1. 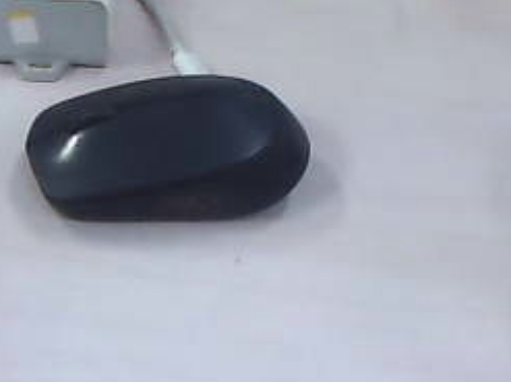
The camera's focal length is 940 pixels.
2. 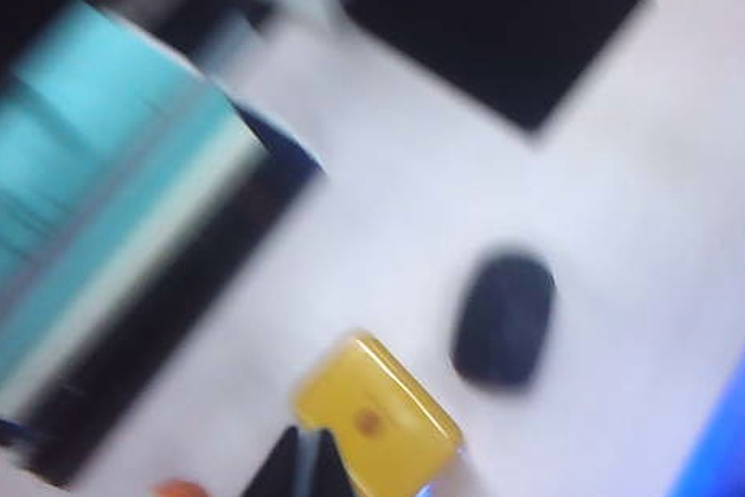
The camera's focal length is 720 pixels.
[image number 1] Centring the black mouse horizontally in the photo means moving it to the right.
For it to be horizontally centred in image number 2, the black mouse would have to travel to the left.
